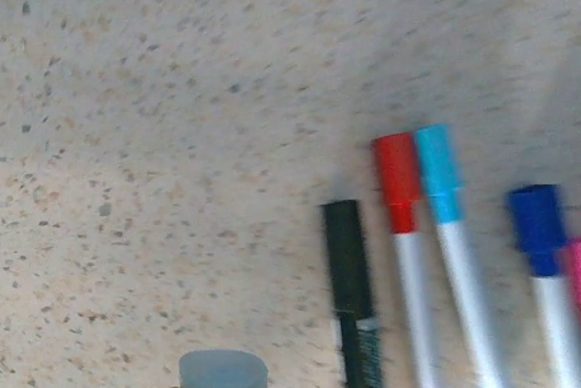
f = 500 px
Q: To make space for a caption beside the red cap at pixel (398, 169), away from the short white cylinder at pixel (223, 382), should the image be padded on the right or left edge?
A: Right
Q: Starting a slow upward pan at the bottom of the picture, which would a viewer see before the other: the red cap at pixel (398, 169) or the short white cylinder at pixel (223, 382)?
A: The short white cylinder
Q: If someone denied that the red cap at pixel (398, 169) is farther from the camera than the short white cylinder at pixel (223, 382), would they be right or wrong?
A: Wrong
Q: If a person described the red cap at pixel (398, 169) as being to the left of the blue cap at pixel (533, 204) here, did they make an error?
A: No
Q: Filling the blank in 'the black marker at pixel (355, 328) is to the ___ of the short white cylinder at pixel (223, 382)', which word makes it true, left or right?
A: Right
